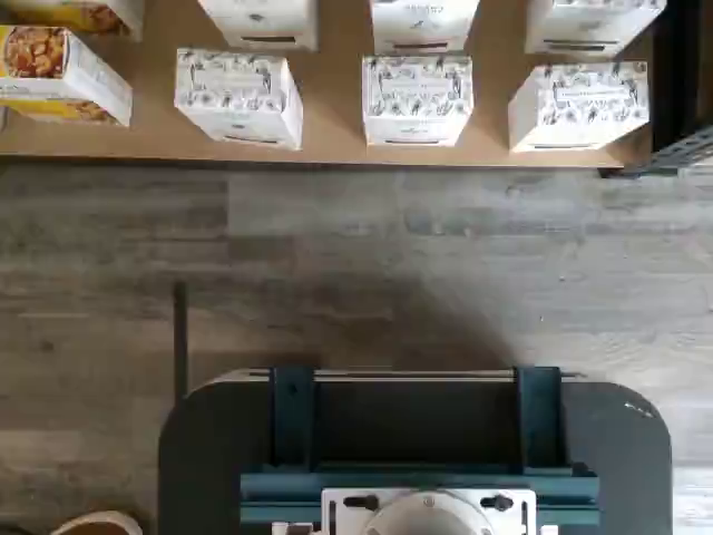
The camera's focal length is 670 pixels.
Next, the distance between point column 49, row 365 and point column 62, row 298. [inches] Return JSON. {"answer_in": 4.0}
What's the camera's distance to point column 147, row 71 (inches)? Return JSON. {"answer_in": 37.2}
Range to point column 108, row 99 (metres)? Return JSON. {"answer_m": 0.861}
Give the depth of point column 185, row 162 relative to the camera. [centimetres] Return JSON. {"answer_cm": 101.3}
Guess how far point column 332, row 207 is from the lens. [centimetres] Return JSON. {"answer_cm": 100.5}
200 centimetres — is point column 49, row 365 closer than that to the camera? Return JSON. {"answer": true}
